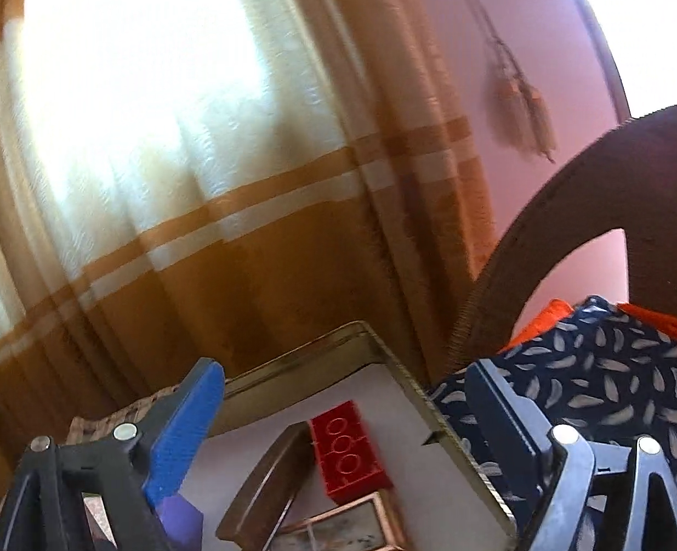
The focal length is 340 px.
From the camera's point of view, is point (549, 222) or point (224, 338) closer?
point (549, 222)

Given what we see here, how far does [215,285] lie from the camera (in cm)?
51.5

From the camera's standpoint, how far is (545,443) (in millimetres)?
63

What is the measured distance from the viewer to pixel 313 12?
32.2cm

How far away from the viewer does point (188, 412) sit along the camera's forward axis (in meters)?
0.083

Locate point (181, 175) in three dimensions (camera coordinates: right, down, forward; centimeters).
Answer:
(-25.8, -16.2, 49.4)

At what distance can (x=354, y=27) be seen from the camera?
337 millimetres

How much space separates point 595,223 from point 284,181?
0.450 m

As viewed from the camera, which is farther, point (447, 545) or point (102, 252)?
point (102, 252)

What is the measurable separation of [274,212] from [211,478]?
1.208 ft

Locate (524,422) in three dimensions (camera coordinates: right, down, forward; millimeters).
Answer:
(48, 39, 72)

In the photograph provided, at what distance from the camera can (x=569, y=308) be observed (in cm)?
39.9

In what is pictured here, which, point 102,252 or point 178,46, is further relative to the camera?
point 102,252

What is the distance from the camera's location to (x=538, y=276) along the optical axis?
372mm

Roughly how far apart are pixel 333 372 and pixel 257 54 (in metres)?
0.473

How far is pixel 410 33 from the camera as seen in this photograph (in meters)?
0.328

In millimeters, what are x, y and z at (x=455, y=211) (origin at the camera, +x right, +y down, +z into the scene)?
(142, -77, 385)

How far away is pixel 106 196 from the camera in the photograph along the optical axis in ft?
1.600

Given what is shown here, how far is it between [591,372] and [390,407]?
202 mm

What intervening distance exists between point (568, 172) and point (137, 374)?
80.4cm

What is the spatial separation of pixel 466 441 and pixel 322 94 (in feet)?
1.363

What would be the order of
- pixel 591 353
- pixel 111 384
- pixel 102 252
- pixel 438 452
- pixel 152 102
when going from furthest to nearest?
1. pixel 111 384
2. pixel 102 252
3. pixel 152 102
4. pixel 591 353
5. pixel 438 452

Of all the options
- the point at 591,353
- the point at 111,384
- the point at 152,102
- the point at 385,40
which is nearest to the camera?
the point at 591,353
